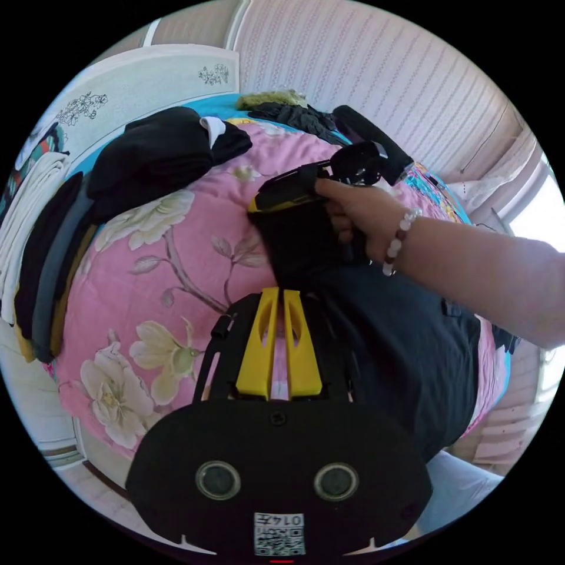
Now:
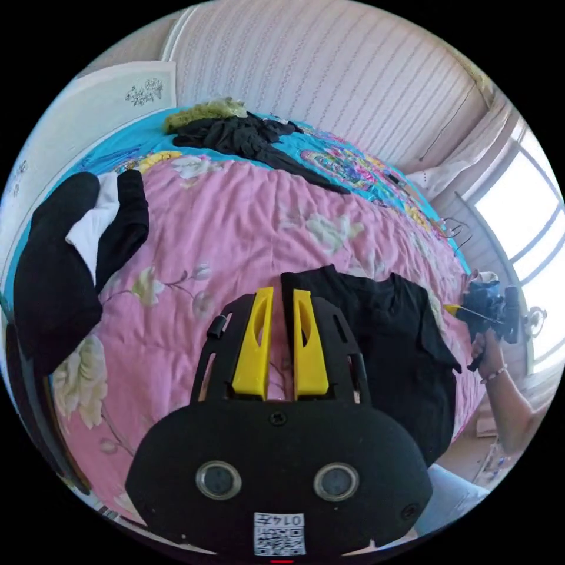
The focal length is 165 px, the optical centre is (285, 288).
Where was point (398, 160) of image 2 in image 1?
[440, 170]
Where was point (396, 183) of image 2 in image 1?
[435, 184]
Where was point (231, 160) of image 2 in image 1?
[301, 133]
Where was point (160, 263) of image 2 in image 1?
[257, 166]
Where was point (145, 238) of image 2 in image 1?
[250, 148]
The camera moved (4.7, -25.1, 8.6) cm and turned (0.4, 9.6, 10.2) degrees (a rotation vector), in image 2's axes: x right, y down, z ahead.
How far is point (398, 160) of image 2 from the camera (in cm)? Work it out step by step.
In image 1: (440, 170)
Lens distortion: too large to triangulate
Estimated depth ≈ 161.1 cm
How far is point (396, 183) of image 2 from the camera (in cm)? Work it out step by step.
In image 1: (435, 184)
Lens distortion: too large to triangulate
Estimated depth ≈ 112.5 cm
